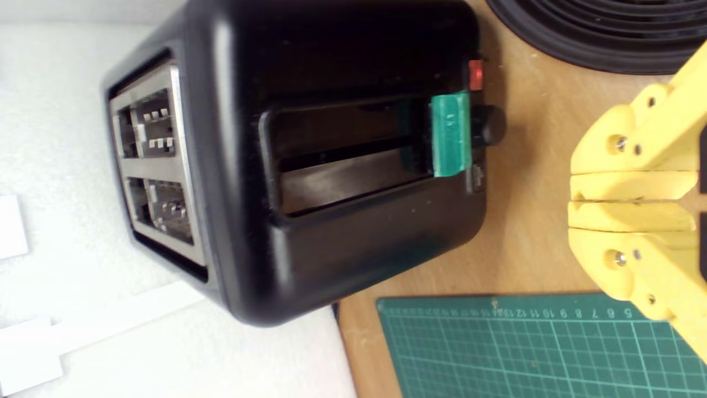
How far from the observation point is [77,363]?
1.472ft

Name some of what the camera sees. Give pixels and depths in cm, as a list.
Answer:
- knob (490, 125): 32.7 cm
- toaster (310, 165): 25.5 cm
- red light (475, 75): 34.0 cm

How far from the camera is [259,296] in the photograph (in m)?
0.259

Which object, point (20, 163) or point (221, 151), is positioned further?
point (20, 163)

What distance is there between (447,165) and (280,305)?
15.8cm

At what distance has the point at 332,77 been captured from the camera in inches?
10.19

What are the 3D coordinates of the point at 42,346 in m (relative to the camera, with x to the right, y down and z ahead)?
(-0.317, 0.146, 0.434)

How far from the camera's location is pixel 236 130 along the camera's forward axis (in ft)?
0.768

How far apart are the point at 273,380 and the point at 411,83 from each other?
453 millimetres

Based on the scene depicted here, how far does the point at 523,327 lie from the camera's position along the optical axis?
0.397m

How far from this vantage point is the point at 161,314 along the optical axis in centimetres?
50.7

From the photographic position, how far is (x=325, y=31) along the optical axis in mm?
256

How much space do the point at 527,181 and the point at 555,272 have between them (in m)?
0.084

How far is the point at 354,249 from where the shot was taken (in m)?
0.282

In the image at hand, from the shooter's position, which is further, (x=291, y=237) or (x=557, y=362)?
(x=557, y=362)

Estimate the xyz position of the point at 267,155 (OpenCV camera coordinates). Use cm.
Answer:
(-4.3, -3.1, 23.7)

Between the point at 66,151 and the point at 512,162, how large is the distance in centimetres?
49.8

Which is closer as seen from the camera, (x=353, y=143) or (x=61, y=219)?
(x=353, y=143)
